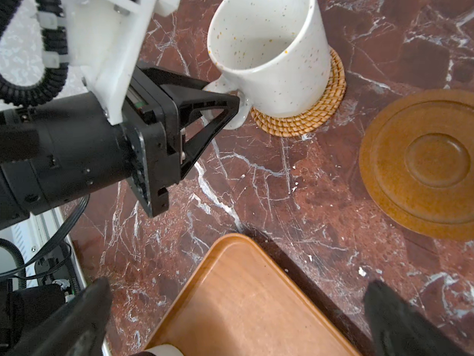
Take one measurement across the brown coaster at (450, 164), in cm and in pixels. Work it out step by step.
Physical span ≈ 10.7 cm
Edges: (443, 238), (456, 90)
Span in the image = √((456 - 443)² + (238 - 90)²) = 149 px
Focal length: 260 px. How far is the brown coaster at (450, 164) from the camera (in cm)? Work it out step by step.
Depth = focal length · physical span / span in the image = 260 · 10.7 / 149 = 18.7 cm
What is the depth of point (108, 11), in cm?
12.9
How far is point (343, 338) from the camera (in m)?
0.199
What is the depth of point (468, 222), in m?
0.181
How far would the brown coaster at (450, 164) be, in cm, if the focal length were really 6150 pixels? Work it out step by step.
Depth = focal length · physical span / span in the image = 6150 · 10.7 / 149 = 441.6 cm
